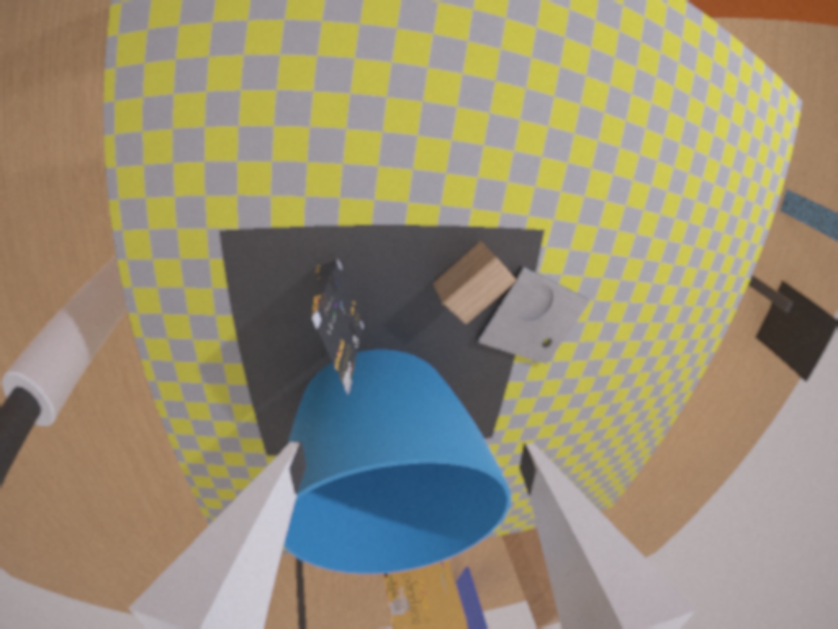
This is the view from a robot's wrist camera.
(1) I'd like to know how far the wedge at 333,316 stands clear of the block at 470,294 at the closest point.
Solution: 0.074 meters
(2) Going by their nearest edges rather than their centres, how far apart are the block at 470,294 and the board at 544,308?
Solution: 0.021 meters
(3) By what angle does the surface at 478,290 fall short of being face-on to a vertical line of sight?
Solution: 0°
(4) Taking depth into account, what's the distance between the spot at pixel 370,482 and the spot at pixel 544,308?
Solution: 0.281 meters
